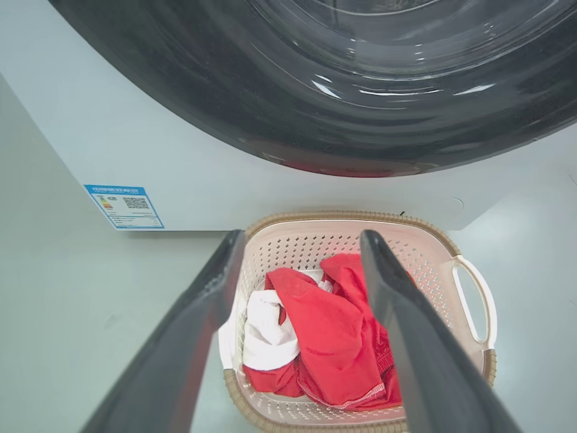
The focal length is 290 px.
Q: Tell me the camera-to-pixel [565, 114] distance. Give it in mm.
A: 265
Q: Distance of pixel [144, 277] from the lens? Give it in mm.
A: 466
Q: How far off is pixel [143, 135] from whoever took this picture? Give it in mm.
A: 304
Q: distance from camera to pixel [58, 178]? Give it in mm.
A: 534
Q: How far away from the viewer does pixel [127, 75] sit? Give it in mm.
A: 229
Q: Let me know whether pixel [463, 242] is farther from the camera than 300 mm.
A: yes
